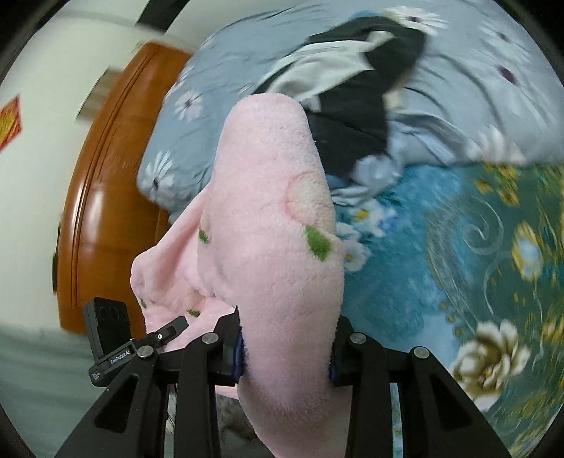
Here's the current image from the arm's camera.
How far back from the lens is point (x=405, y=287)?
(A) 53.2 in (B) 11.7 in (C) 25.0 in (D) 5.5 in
B
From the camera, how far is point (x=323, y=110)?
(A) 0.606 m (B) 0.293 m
B
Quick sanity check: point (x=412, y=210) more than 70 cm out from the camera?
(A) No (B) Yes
A
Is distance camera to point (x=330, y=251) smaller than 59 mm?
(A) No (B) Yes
A
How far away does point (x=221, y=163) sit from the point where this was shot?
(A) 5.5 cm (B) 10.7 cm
B
